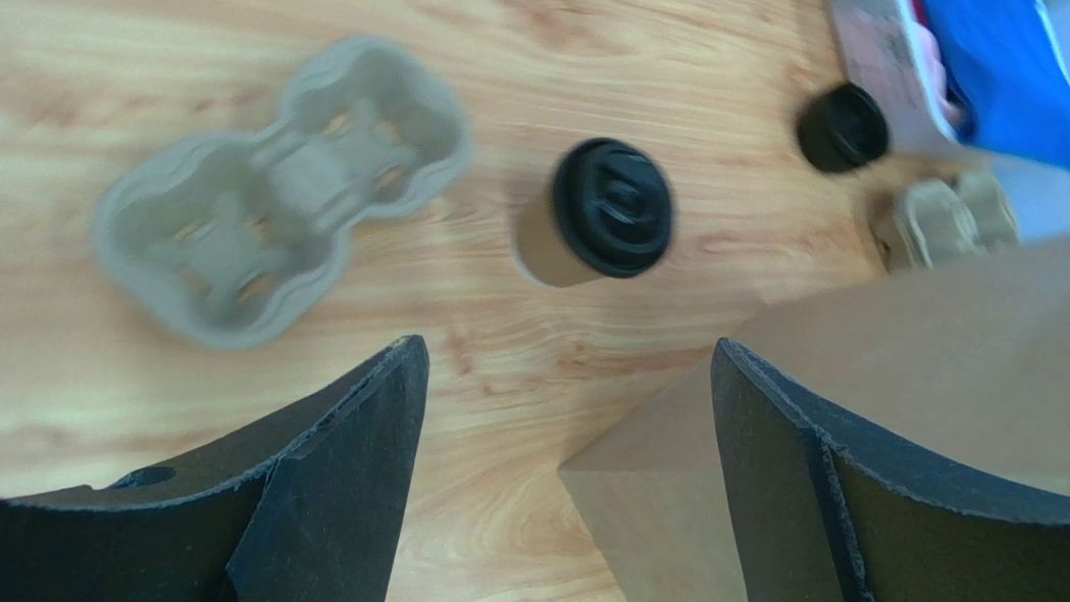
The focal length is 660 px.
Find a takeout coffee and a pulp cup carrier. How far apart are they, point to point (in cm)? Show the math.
Takeout coffee: at (600, 208), depth ≈ 38.6 cm
Pulp cup carrier: at (277, 211), depth ≈ 36.7 cm
Gap in the image plane ≈ 18.0 cm
Depth gap = 38.6 - 36.7 = 1.9 cm
Total distance = √(gap in the image plane² + depth gap²) = √(18.0² + 1.9²) = 18.1 cm
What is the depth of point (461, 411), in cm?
42.1
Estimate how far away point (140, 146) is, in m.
0.36
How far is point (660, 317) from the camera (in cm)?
52.5
